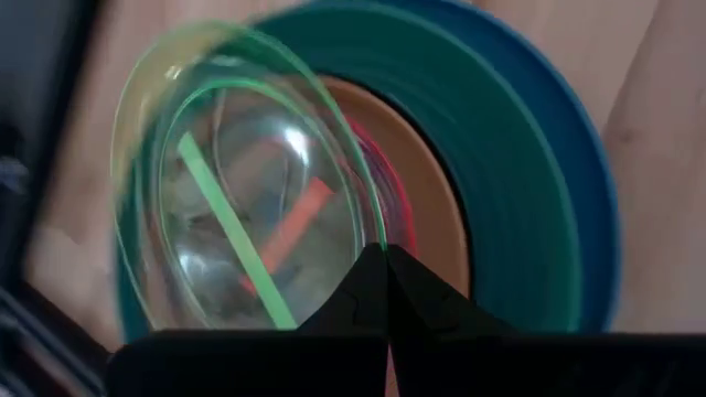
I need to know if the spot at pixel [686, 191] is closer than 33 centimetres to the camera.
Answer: Yes
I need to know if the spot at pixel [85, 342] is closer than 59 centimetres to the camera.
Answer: Yes
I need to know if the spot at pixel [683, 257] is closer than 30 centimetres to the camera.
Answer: Yes
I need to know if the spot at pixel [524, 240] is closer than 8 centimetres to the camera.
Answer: No
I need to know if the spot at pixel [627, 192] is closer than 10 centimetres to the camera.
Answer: No
